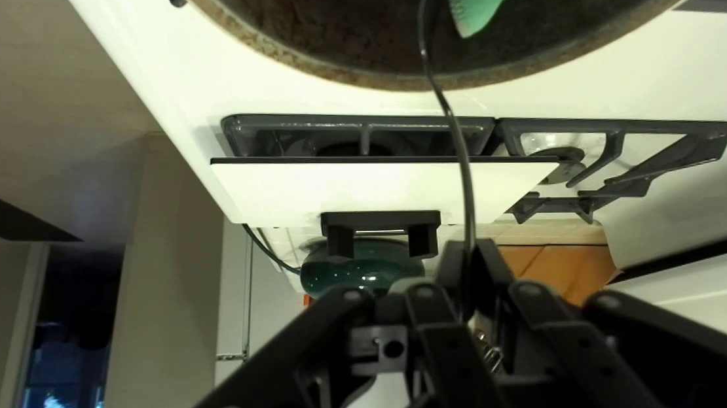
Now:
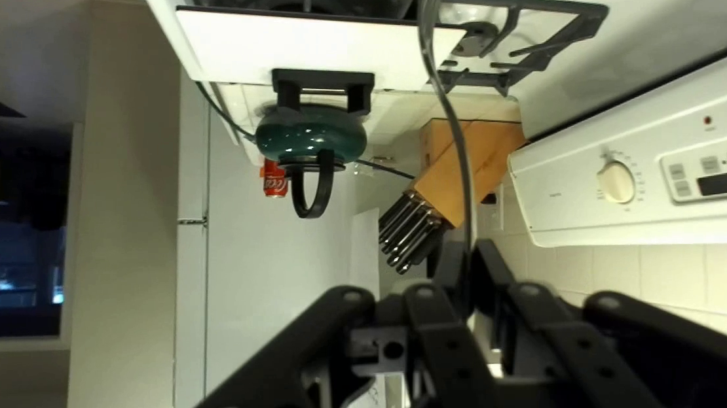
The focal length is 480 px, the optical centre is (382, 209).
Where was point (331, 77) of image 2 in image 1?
[388, 218]
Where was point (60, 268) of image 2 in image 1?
[102, 389]
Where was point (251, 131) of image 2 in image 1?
[296, 265]
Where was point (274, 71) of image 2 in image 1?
[322, 215]
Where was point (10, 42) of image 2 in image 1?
[73, 174]
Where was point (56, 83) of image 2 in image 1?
[112, 208]
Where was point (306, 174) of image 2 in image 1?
hidden
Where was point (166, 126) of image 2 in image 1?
[211, 248]
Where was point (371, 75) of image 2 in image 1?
[435, 213]
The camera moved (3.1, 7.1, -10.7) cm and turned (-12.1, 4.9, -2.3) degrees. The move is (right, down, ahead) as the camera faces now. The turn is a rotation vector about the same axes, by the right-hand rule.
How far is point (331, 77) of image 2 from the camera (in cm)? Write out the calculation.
Match in image 1: (388, 218)
Lens distortion: small
Without the rotation = (388, 218) rotated by (12.1, -4.9, 2.3) degrees = (348, 115)
Disparity in y = 115 − 77 = 38 px
Pixels from centre = 115 − 209 = -94 px
Depth = (focal length × move down − pixels from centre × move ahead) / disparity = (480 × 7.1 − (-94) × (-10.7)) / 38 = (3408 − 1005.8) / 38 = 2402.2 / 38 = 63.2 cm
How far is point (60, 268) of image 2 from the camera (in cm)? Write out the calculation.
Match in image 1: (102, 389)
Lens distortion: small
Without the rotation = (102, 389) rotated by (12.1, -4.9, 2.3) degrees = (56, 275)
Disparity in y = 275 − 268 = 7 px, too small to triangulate
Estimated depth ≈ 467.3 cm
